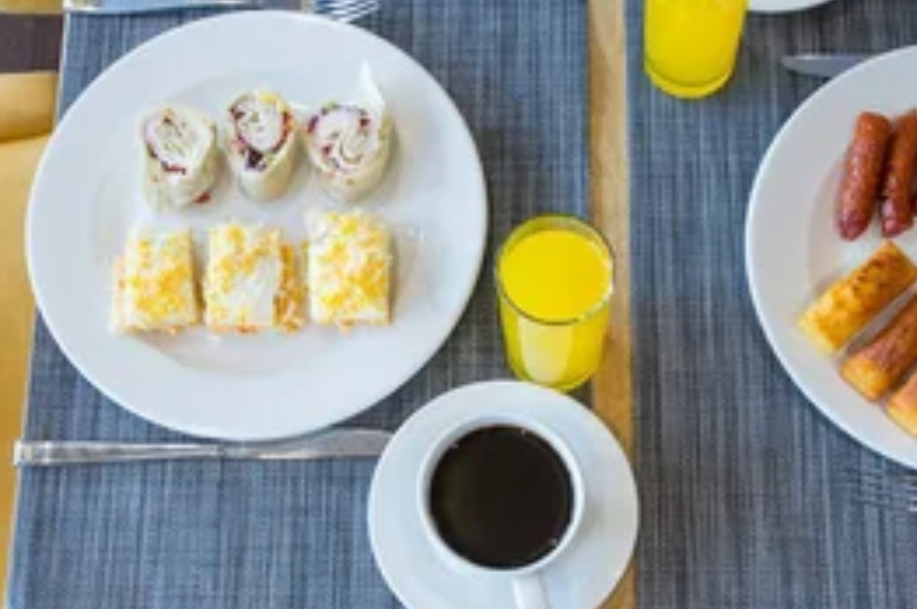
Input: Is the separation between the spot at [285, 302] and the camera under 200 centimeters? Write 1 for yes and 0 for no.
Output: 1
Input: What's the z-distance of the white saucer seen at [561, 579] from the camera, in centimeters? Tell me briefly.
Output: Depth: 107.3 centimeters.
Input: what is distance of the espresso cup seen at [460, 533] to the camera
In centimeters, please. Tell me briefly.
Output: Estimated at 106.0 centimeters.
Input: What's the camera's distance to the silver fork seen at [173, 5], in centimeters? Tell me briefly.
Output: Looks like 122.3 centimeters.
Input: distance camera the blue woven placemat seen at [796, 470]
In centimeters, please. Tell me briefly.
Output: Somewhere near 111.7 centimeters.
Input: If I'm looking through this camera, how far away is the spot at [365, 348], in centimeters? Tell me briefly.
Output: It's 112.8 centimeters away.
